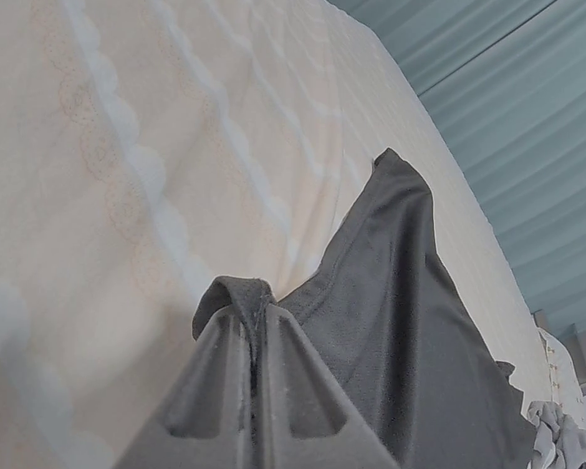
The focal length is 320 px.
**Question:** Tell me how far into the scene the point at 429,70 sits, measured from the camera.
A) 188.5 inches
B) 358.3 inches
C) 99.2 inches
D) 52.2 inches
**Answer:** D)

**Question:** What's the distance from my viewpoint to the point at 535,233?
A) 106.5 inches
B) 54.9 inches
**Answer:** B)

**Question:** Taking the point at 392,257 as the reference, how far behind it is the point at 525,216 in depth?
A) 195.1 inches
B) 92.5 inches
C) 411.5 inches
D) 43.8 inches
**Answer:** D)

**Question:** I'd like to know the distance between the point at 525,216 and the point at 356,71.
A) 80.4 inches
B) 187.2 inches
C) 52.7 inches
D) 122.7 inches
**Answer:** C)

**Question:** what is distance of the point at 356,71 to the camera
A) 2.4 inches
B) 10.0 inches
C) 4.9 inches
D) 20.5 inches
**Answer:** D)

